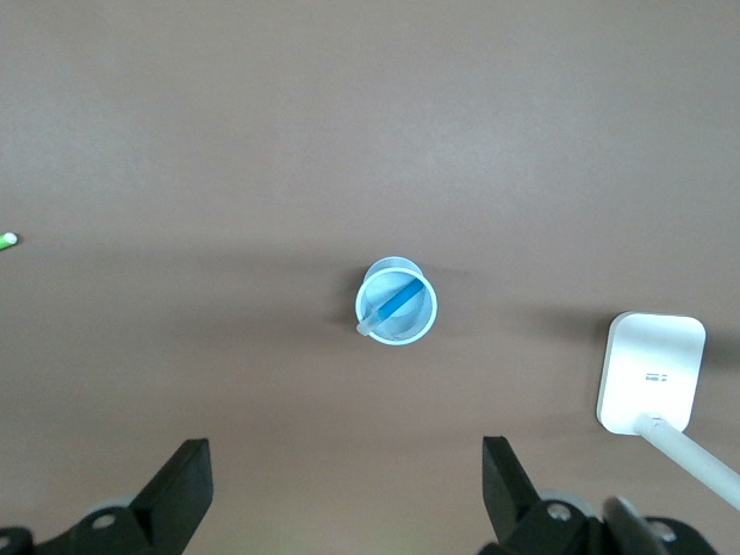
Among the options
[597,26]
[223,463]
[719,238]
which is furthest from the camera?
[223,463]

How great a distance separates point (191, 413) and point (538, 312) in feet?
1.635

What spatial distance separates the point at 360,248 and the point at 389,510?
1.261 feet

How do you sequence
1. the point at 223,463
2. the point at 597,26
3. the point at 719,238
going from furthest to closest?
the point at 223,463 > the point at 719,238 > the point at 597,26

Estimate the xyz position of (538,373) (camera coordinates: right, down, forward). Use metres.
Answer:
(0.228, 0.130, 0.621)

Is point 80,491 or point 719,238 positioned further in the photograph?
point 80,491

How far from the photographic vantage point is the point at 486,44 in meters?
0.550

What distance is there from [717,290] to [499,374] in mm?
304

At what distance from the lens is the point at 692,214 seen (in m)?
0.576

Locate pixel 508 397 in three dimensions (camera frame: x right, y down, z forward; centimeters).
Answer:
(19.0, 16.5, 62.9)

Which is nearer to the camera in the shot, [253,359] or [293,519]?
[253,359]

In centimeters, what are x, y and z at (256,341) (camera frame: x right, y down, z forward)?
(-15.3, 8.7, 62.8)

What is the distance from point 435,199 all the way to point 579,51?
0.806ft

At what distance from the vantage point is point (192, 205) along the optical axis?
1.965ft

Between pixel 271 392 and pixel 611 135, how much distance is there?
557mm

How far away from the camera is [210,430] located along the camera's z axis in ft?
2.147

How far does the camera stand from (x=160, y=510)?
11.6 cm

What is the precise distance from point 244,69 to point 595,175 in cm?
45.6

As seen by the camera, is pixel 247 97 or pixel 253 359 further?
pixel 253 359

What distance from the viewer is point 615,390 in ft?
1.985

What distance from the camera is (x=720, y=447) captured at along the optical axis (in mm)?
630

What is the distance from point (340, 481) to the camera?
661 mm

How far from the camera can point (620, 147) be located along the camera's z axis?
56.5cm
